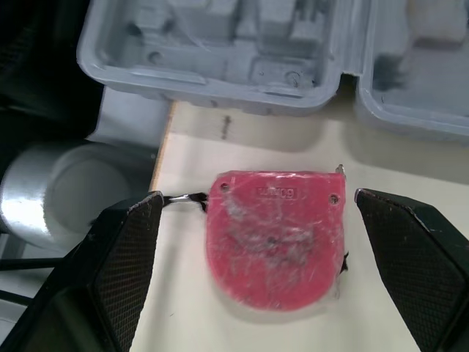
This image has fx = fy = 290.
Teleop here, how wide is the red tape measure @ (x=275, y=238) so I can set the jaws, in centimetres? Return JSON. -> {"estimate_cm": 5.5}
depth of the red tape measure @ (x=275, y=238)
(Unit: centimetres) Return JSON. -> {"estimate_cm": 11.6}
